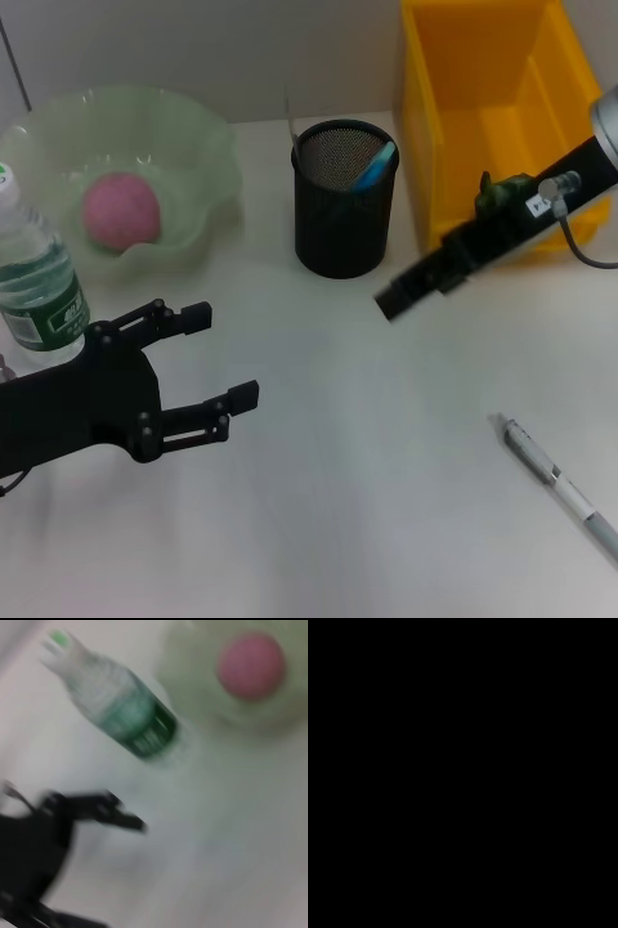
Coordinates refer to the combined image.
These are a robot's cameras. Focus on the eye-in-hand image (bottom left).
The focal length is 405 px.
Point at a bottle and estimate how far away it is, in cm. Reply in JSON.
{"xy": [118, 700], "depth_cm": 34.0}
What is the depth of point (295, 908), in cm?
31.1
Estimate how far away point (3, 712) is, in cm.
62.7
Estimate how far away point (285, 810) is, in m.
0.350
